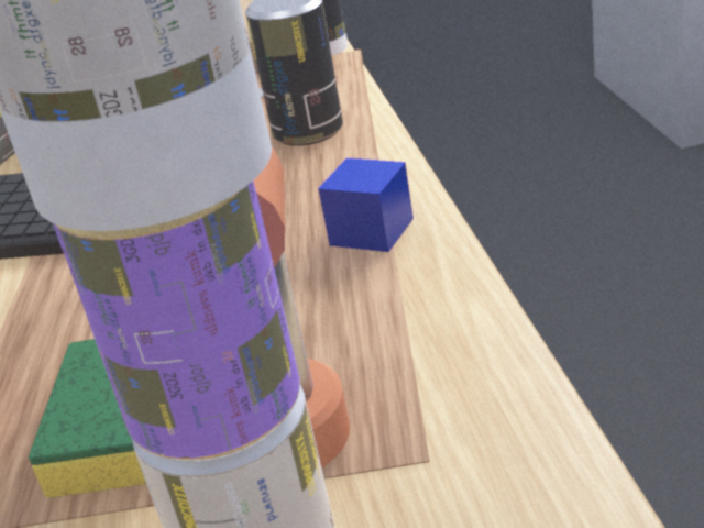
how far away is the cube @ [366, 204] from the camera in this shot
Use centimetres.
71.0
What distance is the spot at [57, 21] from the camera at, in centimetres?
30.3
As seen in the photo, which lies farther from the camera: the spot at [655, 316] or the can @ [295, 69]?
spot at [655, 316]
the spot at [347, 193] or the spot at [635, 9] nearer to camera
spot at [347, 193]
